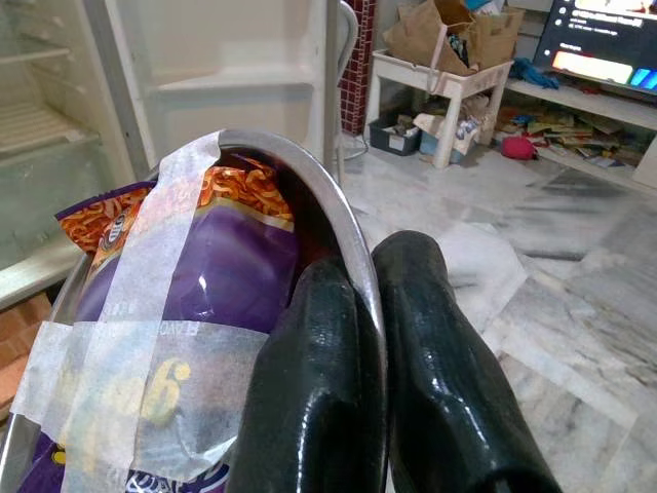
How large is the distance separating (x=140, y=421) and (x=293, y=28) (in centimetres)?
80.4

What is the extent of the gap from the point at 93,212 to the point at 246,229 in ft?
0.237

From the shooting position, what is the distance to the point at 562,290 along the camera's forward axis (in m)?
1.191

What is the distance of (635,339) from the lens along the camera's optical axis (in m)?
1.077

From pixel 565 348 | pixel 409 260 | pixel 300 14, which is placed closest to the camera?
pixel 409 260

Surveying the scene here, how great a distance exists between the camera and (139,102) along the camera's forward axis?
0.736 m

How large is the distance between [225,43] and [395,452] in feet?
2.688

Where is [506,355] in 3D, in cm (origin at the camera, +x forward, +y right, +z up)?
(101.2, 45.1, -28.5)

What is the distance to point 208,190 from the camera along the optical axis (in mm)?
119

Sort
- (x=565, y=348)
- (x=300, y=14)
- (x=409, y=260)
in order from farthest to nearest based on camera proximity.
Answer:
(x=565, y=348) > (x=300, y=14) > (x=409, y=260)

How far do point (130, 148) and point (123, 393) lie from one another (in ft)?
2.852

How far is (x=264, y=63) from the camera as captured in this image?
795 mm

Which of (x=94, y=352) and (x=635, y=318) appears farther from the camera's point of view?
(x=635, y=318)

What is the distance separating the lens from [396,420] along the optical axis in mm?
64

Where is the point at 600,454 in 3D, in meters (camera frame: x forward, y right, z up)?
(0.862, 0.587, -0.454)

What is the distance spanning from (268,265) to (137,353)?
4.0 cm

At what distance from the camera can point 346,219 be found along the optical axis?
0.098 meters

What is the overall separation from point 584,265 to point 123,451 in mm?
1467

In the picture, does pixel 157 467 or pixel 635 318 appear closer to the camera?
pixel 157 467

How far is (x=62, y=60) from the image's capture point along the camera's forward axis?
84.3 centimetres

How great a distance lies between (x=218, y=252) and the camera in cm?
10.7

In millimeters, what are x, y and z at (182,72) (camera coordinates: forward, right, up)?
(753, -263, 311)

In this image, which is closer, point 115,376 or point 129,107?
point 115,376
